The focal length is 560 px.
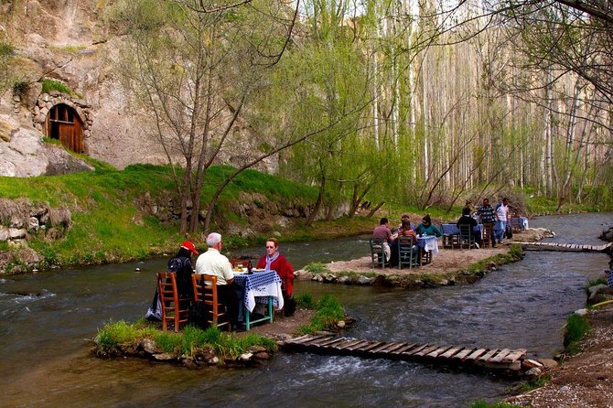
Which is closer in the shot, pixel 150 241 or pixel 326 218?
pixel 150 241

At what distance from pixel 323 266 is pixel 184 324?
725 centimetres

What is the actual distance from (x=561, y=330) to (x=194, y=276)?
6.21 meters

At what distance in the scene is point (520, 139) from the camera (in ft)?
132

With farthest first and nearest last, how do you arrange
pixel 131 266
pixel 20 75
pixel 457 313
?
pixel 20 75, pixel 131 266, pixel 457 313

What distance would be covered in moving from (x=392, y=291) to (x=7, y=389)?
336 inches

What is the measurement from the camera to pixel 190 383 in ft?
23.7

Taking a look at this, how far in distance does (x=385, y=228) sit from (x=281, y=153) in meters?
17.0

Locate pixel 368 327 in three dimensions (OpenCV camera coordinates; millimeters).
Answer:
(1115, 2221, 10148)

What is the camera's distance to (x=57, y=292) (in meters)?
14.1

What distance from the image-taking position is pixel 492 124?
38.6 m

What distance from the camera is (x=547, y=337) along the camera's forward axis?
920cm

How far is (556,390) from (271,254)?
5727mm

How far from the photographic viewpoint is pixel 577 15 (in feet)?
27.3

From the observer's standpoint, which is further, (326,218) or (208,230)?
(326,218)

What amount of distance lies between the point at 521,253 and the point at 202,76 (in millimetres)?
13738

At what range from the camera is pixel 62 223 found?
66.2 feet

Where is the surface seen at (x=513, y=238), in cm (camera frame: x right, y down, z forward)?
(868, 144, 2356)

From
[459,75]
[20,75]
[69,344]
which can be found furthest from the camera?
[459,75]

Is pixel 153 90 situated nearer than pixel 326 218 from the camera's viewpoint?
Yes

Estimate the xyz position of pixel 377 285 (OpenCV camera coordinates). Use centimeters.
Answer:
(179, 207, 1420)

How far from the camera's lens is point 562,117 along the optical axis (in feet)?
167

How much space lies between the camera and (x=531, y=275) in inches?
605
